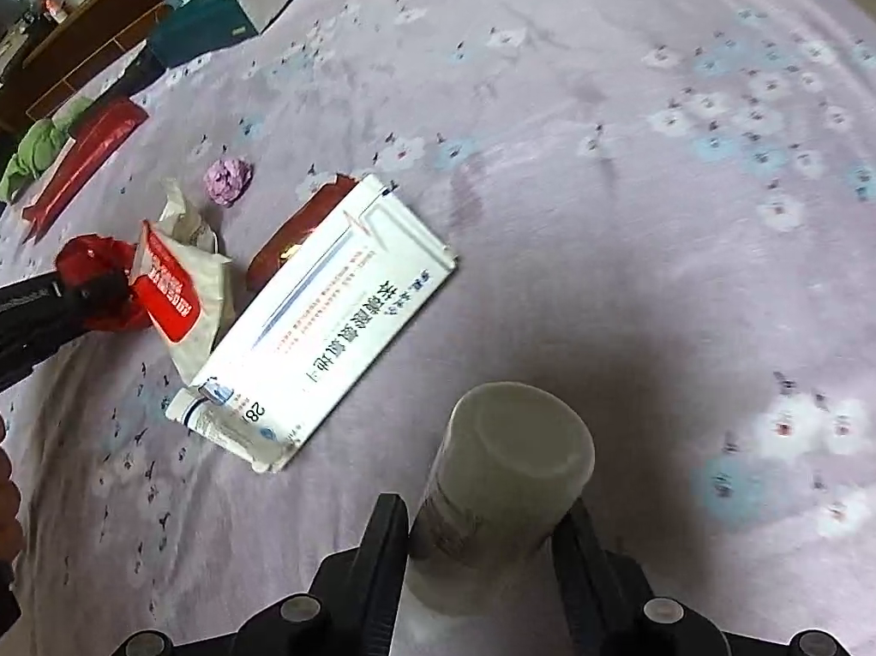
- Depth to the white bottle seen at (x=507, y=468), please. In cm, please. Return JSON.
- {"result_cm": 9.0}
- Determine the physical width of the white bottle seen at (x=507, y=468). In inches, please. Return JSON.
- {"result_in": 1.1}
